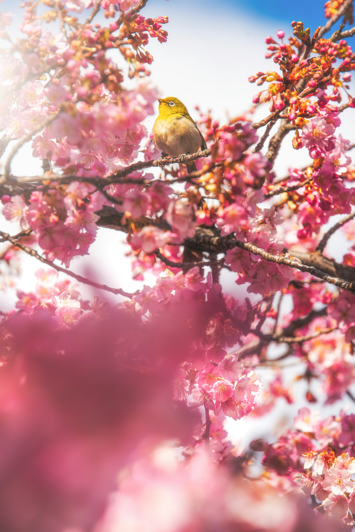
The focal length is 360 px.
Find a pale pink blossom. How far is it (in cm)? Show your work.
Pixel: (181, 218)
Opposite edges: (173, 199), (190, 238)
Size in pixels = √((190 − 173)² + (238 − 199)²) = 43 px
Actual size ≈ 3.5 cm
Depth = focal length × actual size ÷ size in pixels = 360 × 3.5 ÷ 43 = 29.3 cm
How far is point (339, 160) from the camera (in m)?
0.45
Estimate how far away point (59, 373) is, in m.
0.26
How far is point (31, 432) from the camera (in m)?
0.23
